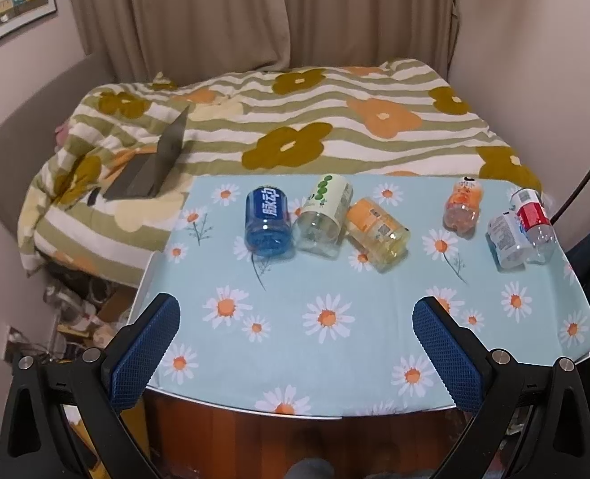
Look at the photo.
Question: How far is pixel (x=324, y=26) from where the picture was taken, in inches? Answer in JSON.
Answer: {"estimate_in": 46.8}

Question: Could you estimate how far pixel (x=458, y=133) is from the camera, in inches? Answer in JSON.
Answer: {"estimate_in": 32.6}

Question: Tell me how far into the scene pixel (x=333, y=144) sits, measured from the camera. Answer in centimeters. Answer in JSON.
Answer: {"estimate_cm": 79.9}

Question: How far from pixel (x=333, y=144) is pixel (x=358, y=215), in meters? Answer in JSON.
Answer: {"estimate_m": 0.506}

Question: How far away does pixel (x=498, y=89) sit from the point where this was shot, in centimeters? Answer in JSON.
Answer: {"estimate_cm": 86.0}

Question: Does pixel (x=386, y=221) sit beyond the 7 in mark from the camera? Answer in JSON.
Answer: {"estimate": true}

